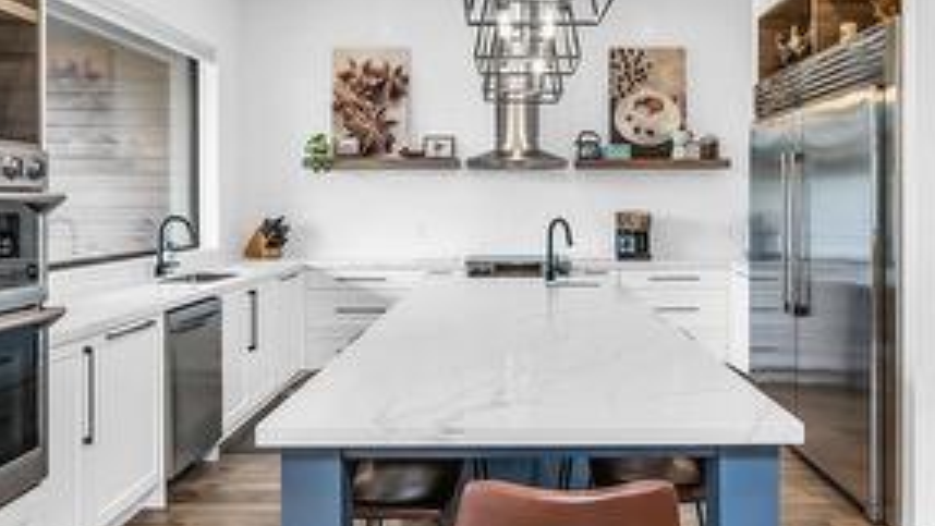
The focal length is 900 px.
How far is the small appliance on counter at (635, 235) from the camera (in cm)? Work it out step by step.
Endpoints: (633, 210), (633, 261)
Real size ≈ 36.7 cm
Apparent size = 261 − 210 = 51 px
Depth = focal length × real size / apparent size = 900 × 36.7 / 51 = 647.6 cm
